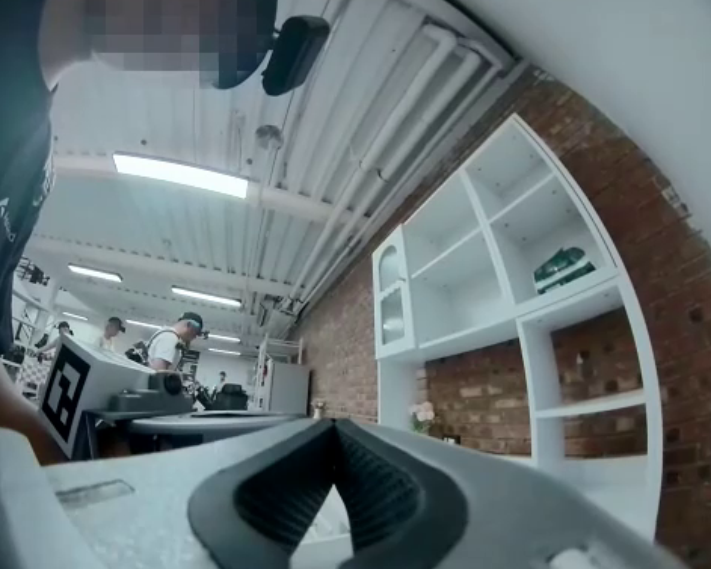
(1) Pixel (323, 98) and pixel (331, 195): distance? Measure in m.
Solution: 0.96 meters
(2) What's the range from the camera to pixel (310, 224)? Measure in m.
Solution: 2.64 meters
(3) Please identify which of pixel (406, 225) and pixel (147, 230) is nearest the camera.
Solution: pixel (406, 225)
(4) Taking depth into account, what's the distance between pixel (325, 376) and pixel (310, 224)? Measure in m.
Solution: 1.88 meters
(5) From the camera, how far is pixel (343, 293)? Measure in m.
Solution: 2.70 meters
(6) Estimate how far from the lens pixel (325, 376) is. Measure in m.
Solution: 2.70 meters
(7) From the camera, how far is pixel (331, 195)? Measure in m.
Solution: 2.27 meters
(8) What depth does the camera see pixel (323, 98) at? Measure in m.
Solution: 1.41 meters
